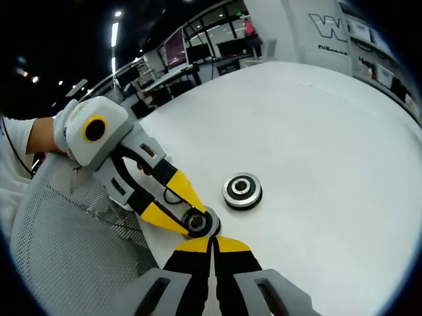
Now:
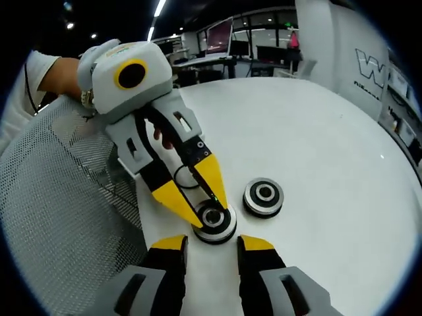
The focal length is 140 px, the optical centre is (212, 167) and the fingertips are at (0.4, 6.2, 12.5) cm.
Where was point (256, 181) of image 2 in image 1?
[232, 178]
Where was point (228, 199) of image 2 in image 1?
[206, 203]
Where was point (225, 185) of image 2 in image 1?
[198, 193]
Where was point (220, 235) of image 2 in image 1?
[206, 236]
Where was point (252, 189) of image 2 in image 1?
[228, 187]
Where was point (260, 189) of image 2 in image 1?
[236, 185]
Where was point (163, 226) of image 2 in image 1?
[164, 242]
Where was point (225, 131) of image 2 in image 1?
[198, 140]
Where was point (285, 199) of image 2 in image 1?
[265, 186]
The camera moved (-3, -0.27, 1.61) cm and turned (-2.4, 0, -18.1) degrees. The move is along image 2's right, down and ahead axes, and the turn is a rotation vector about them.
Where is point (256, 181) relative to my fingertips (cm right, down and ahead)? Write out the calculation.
Same point in image 1: (232, 178)
Lens distortion: too large to triangulate
Estimated depth ≈ 14.1 cm
Right of the camera ≈ 4.6 cm
Down from the camera ≈ 1.5 cm
From the fingertips = (right, down, depth) - fingertips = (4.6, 1.5, 14.1) - (0.4, 6.2, 12.5) = (4.2, -4.7, 1.6) cm
Would the fingertips close on that exact spot? no
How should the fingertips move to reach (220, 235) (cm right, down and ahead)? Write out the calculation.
Same point in image 1: (206, 236)
Lens distortion: too large to triangulate
Estimated depth ≈ 10.9 cm
Right of the camera ≈ 0.7 cm
Down from the camera ≈ 5.8 cm
From the fingertips = (right, down, depth) - fingertips = (0.7, 5.8, 10.9) - (0.4, 6.2, 12.5) = (0.3, -0.4, -1.6) cm
Would the fingertips close on that exact spot? yes
